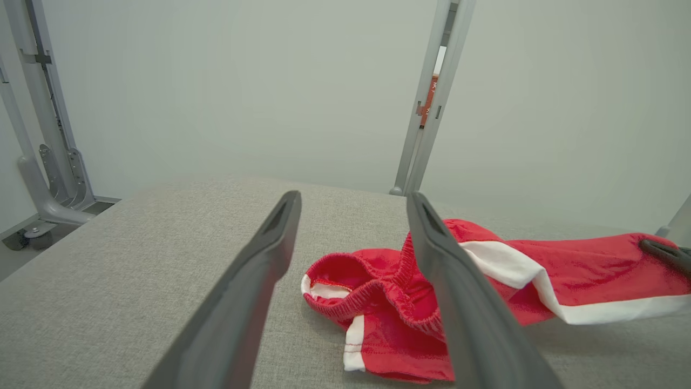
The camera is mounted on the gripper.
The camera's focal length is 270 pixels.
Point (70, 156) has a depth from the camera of 76 centimeters.
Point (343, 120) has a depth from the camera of 73 centimeters.
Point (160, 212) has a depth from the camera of 35 centimeters.
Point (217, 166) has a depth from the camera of 79 centimeters.
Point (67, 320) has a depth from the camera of 21 centimeters.
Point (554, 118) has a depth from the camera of 71 centimeters.
